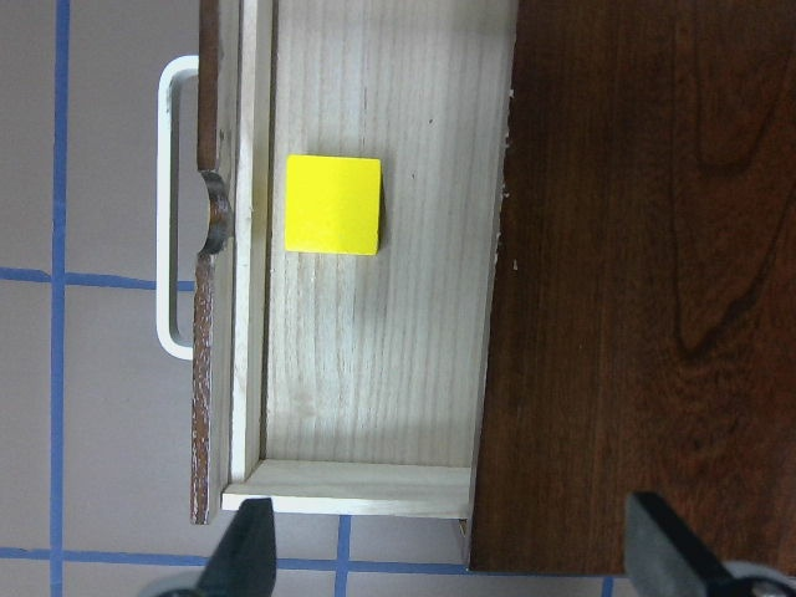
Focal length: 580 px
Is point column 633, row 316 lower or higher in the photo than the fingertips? higher
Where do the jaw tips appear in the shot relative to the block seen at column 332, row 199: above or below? below
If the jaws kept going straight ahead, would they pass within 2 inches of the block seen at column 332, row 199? nope
